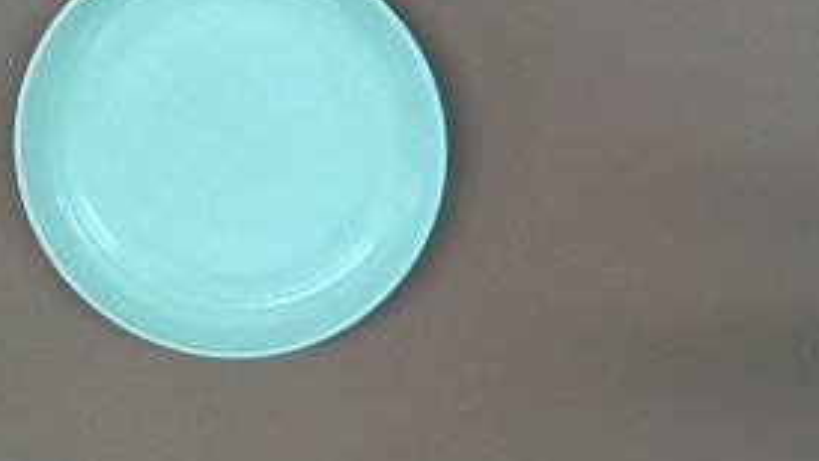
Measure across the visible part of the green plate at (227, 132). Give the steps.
True size: about 19.8 cm
Edge pixels: (16, 147), (445, 147)
Size in pixels = 445 - 16 = 429 px
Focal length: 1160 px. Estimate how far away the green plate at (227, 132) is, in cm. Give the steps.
Distance = focal length * true size / size in pixels = 1160 * 19.8 / 429 = 53.5 cm
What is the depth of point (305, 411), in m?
0.579
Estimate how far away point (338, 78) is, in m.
0.539
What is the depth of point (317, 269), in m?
0.557
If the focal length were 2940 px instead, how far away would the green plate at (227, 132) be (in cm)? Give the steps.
Distance = focal length * true size / size in pixels = 2940 * 19.8 / 429 = 135.7 cm
